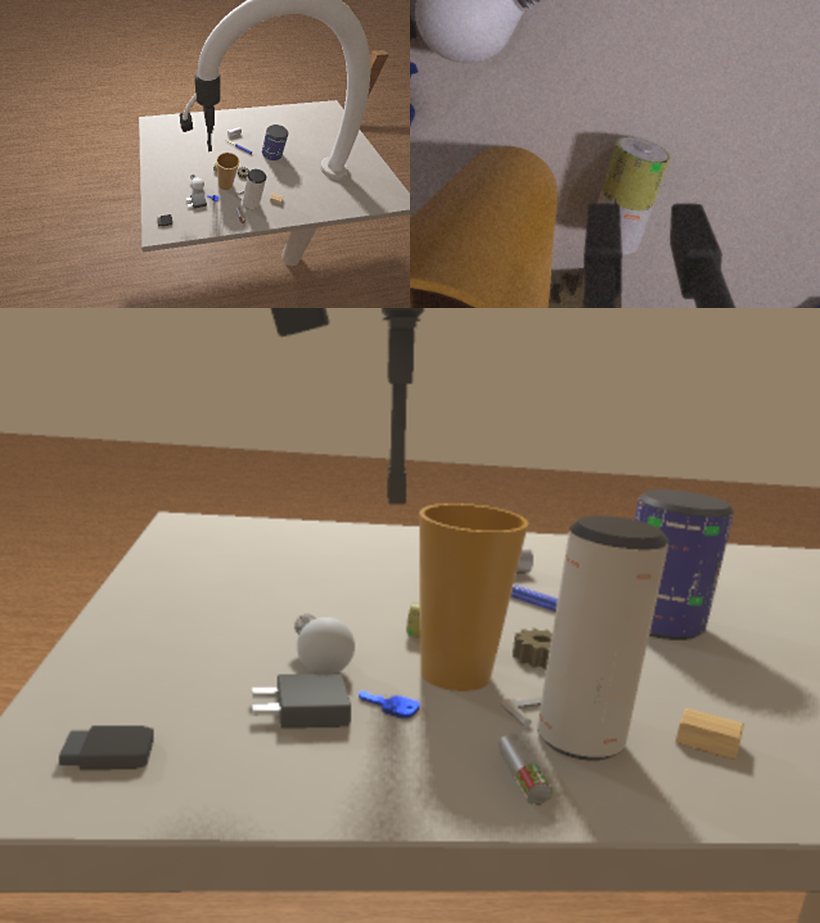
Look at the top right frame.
farther from lens, the bulb at (x=479, y=8) or the battery at (x=634, y=186) = battery
the surface at (x=428, y=139) camera depth (centimetres) = 23.1
the surface at (x=499, y=188)-the gear at (x=568, y=303) closer to camera = surface at (x=499, y=188)
camera range to the surface at (x=555, y=131) (centimetres) = 22.8
camera-to-surface at (x=635, y=293) distance (centimetres) = 26.6
depth gap the surface at (x=562, y=229) vs the surface at (x=704, y=86) (centimetres) = 3.3
the surface at (x=720, y=236) depth (centimetres) = 25.0
